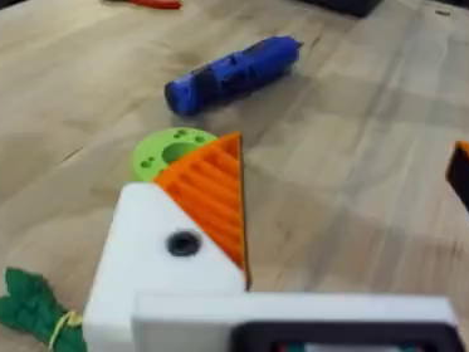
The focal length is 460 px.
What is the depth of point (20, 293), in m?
0.28
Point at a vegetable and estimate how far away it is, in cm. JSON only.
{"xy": [30, 308], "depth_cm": 28.3}
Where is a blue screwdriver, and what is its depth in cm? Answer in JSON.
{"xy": [238, 74], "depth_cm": 51.7}
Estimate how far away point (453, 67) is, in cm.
65.9
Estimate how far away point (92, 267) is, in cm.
33.2
